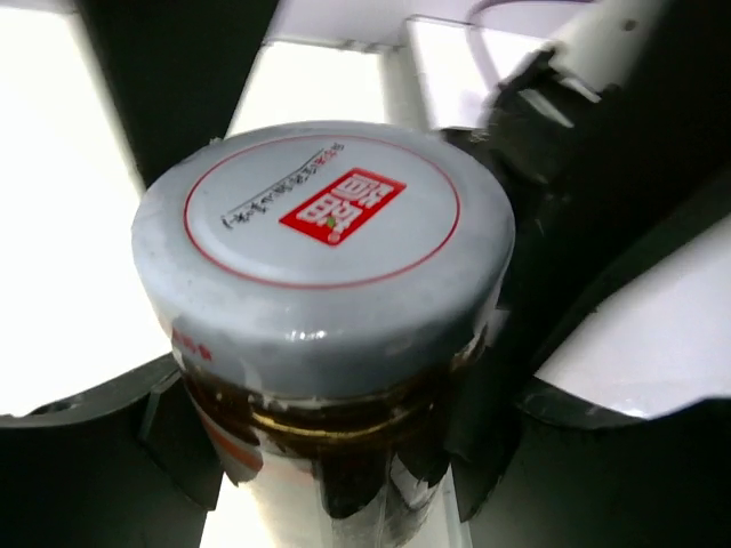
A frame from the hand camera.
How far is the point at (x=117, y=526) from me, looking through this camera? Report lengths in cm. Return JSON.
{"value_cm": 7.4}
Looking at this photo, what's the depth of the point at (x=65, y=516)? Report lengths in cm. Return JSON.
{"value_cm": 6.2}
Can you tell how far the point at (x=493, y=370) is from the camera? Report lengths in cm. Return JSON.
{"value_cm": 9.7}
